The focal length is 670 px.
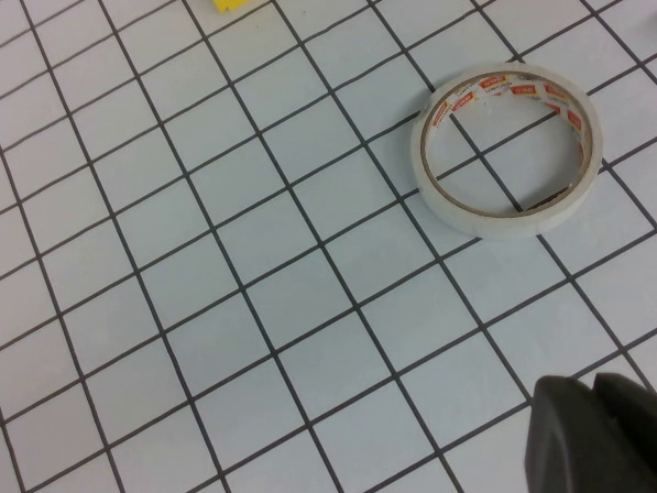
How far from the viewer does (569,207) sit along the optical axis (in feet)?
1.033

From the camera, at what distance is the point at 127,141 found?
0.399 m

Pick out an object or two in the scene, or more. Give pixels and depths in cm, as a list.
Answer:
- tape roll (510, 146): 34.9 cm

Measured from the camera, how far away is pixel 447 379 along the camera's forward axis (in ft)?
1.030

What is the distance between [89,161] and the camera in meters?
0.400

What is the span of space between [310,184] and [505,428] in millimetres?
159

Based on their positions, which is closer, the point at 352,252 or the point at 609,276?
the point at 609,276

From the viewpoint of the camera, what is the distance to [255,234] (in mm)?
360

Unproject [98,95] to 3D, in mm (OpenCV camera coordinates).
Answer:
(-142, -93, 416)

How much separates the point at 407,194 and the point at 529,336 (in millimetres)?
95

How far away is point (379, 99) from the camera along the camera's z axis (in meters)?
0.375

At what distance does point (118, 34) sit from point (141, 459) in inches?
10.38

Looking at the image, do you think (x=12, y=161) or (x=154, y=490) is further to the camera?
(x=12, y=161)

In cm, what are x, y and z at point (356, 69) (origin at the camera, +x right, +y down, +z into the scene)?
(1.6, -10.1, 38.5)

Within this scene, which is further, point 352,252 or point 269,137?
point 269,137

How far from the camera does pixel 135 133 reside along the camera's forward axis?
400mm

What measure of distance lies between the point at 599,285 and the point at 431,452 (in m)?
0.111

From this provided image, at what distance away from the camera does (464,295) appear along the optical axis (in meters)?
0.326
